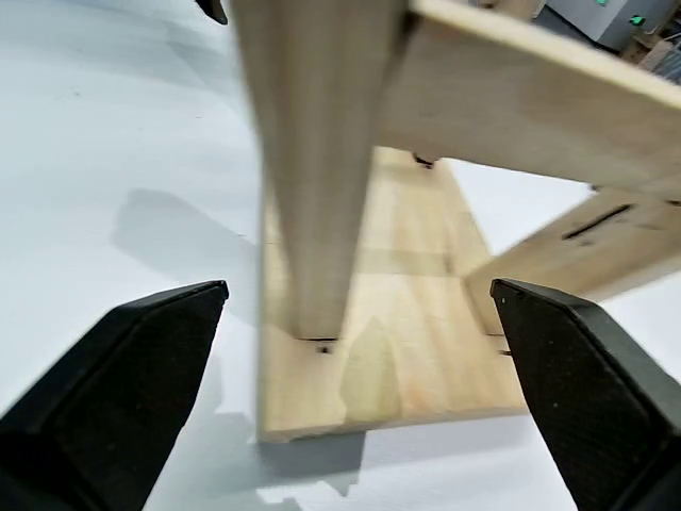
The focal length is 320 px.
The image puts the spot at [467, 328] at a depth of 0.195 metres.
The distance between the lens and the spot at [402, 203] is 0.251 metres.
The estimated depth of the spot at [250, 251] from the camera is 0.187 metres.
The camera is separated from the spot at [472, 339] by 0.191 metres.
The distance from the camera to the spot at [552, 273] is 0.160 metres.
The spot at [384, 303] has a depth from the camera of 0.188 metres.
